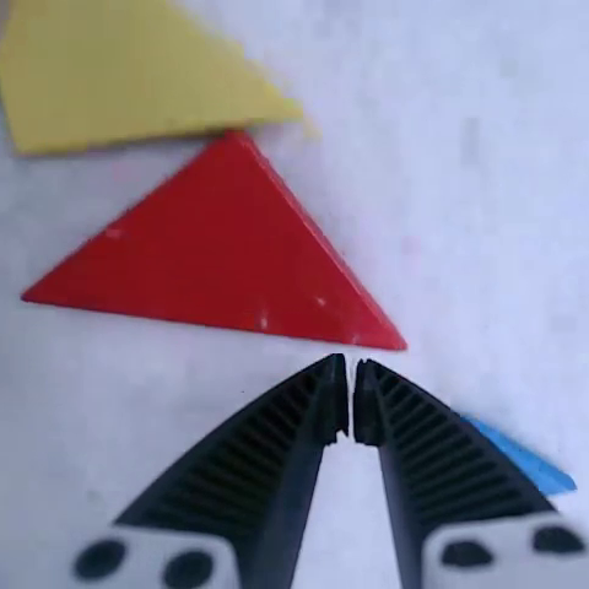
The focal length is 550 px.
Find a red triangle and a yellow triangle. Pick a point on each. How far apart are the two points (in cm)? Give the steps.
Red triangle: at (219, 250), depth ≈ 13.5 cm
Yellow triangle: at (96, 73), depth ≈ 12.5 cm
Offset in the image plane ≈ 4.7 cm
Depth offset = 13.5 − 12.5 = 1.0 cm
Straight-line distance = √(offset in the image plane² + depth offset²) = √(4.7² + 1.0²) = 4.8 cm
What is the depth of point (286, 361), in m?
0.147
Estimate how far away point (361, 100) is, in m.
0.132
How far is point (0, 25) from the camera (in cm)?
12.3
